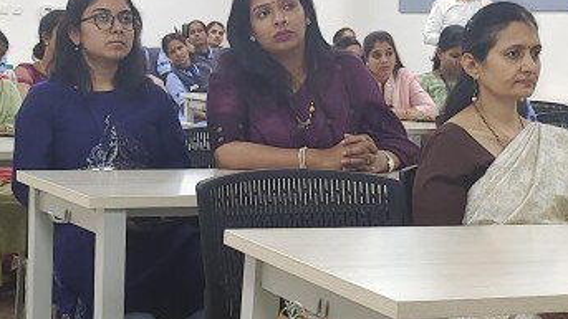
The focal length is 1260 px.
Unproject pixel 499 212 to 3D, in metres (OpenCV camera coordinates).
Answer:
(0.44, 0.11, 2.56)

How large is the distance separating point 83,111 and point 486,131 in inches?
42.4

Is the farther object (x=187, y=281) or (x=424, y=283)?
(x=187, y=281)

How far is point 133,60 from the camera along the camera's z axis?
332 cm

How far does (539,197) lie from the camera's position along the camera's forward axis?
2574 mm

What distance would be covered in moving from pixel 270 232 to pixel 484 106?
0.80 m

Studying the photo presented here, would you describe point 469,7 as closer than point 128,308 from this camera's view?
No

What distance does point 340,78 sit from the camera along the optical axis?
11.3 feet

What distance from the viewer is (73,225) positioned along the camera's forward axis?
310 centimetres

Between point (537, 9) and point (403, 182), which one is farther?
point (537, 9)

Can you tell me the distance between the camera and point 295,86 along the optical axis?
11.1ft

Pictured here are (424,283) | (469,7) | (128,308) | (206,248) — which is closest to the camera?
(424,283)

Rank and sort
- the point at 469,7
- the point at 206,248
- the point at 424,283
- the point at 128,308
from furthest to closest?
the point at 469,7 → the point at 128,308 → the point at 206,248 → the point at 424,283

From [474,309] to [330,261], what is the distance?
0.96 feet

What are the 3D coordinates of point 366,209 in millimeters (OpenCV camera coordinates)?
(167, 100, 2544)

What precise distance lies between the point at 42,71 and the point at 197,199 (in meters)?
3.41

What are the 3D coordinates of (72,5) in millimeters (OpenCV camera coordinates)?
(-554, -402, 3307)

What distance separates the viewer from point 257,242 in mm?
2061

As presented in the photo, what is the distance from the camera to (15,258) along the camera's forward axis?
4.64 meters

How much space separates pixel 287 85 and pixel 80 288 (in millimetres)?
770

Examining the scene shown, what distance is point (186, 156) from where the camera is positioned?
11.0 feet

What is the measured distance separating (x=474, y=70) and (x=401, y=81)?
3.96 meters

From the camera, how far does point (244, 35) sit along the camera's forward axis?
3.37 meters
